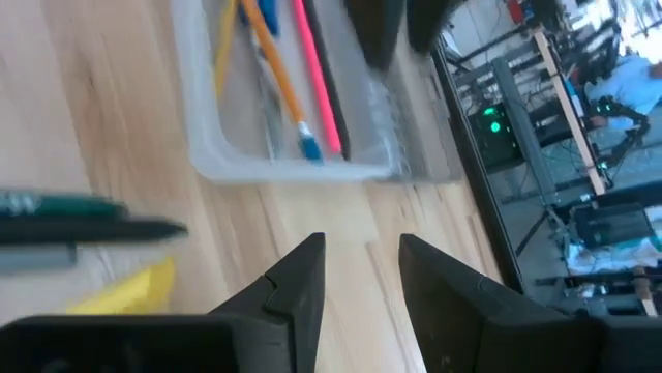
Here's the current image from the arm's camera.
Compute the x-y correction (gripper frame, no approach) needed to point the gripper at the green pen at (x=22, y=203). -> left 11.1 centimeters, then up 1.3 centimeters
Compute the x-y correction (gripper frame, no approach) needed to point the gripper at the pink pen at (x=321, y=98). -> left 1.9 centimeters, then up 3.2 centimeters
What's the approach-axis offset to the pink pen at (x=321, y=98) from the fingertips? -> 14.7 centimeters
